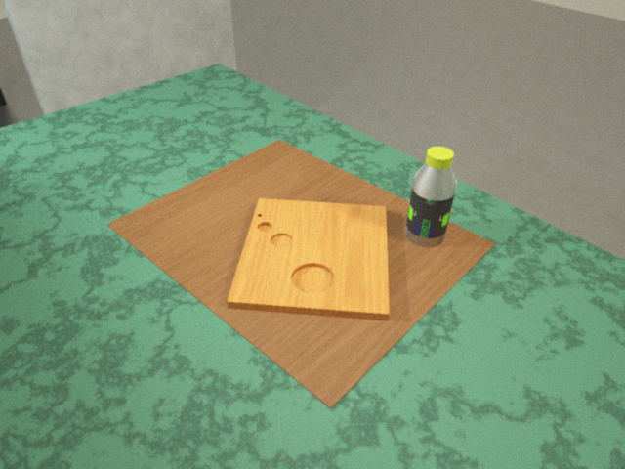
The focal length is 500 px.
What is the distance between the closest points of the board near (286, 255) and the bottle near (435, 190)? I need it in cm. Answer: 2.5
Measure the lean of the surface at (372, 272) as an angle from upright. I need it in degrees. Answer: 90
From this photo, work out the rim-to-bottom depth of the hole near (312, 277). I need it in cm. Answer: 0.6
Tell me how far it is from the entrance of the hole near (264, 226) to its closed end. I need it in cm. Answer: 0.6
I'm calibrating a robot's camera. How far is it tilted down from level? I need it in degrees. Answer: 39
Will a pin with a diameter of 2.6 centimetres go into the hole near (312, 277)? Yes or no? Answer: Yes.
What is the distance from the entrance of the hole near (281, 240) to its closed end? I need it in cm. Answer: 0.4
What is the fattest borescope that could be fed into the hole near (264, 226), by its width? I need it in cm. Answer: 2.0
